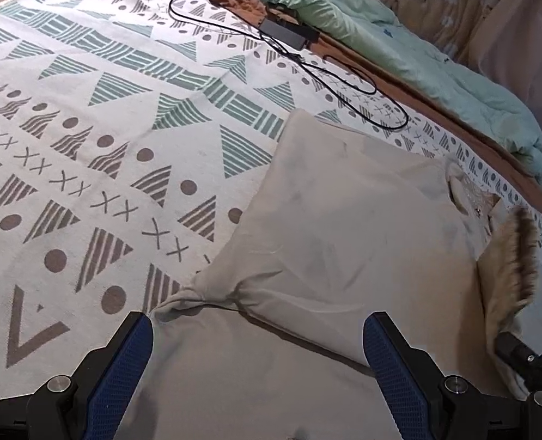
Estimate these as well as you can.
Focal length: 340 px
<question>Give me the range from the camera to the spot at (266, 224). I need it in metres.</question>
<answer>0.246 meters</answer>
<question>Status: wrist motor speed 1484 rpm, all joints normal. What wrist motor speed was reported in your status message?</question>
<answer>The reported wrist motor speed was 1484 rpm.</answer>
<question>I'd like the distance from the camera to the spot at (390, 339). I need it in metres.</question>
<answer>0.095 meters</answer>
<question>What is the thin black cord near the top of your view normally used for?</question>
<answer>A cord like that is normally used to carry power or signals to an electronic device.</answer>
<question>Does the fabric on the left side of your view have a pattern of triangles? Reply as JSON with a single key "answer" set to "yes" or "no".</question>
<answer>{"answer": "yes"}</answer>
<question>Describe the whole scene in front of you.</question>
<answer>A plain greyish-beige garment is spread out on a pale sheet printed with geometric shapes such as triangles, dots and small crosses. A black cord runs across the top near a small black box, with mint-coloured fabric in the upper right. Dark gripper parts show along the bottom edge.</answer>
